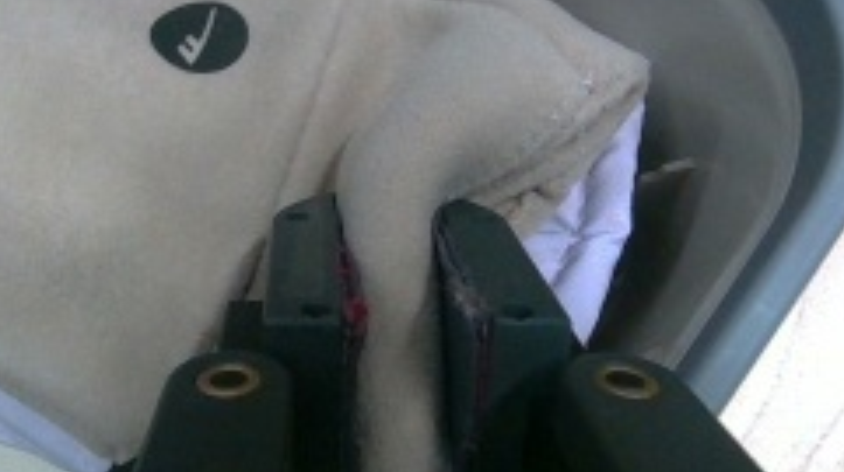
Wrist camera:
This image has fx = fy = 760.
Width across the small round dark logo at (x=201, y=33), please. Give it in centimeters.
1.6 cm.
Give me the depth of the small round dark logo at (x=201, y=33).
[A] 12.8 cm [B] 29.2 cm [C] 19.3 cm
A
